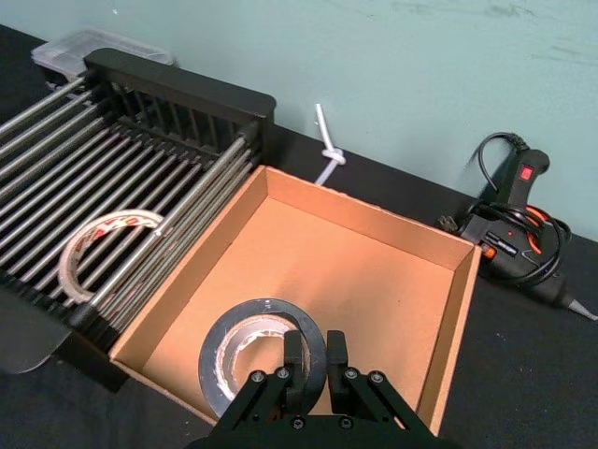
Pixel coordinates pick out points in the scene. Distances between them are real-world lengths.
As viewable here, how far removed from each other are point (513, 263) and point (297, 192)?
18.9 centimetres

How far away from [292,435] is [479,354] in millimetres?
213

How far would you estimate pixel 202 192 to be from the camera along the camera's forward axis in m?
0.274

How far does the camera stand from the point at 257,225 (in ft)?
1.130

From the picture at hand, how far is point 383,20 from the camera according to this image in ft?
0.997

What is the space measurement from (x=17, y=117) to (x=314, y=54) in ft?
0.901

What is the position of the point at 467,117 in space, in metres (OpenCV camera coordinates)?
(0.148, -0.101, 0.327)

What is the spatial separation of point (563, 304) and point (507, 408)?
0.098m

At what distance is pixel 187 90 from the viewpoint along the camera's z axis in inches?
12.88

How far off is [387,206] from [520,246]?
0.120m

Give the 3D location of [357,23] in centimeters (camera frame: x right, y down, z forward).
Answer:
(4.9, -17.9, 31.7)

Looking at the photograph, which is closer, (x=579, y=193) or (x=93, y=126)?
(x=579, y=193)

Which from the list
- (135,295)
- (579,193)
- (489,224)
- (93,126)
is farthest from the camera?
(93,126)

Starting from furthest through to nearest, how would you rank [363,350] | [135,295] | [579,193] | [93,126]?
[93,126], [579,193], [363,350], [135,295]

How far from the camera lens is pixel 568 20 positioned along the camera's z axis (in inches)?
9.75

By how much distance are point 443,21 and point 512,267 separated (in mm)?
200

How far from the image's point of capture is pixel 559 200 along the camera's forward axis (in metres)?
0.339

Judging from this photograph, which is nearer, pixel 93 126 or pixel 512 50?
pixel 512 50

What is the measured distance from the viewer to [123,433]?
0.788 feet

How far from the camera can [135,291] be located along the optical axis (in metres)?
0.242

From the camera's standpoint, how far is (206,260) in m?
0.300

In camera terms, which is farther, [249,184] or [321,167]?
[321,167]

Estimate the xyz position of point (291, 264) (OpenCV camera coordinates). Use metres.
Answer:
(-0.009, 0.030, 0.319)
